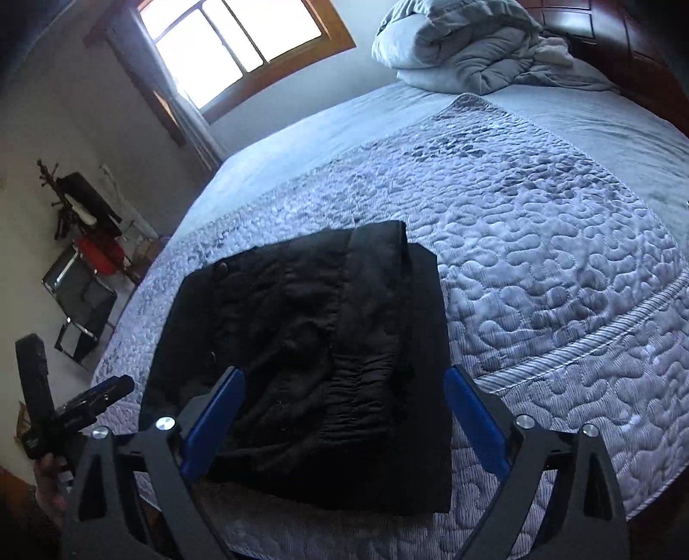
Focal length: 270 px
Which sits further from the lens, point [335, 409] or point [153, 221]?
point [153, 221]
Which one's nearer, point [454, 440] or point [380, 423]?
point [380, 423]
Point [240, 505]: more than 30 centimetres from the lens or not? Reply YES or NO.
NO
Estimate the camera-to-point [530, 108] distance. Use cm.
39.4 centimetres
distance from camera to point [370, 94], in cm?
105.1 centimetres
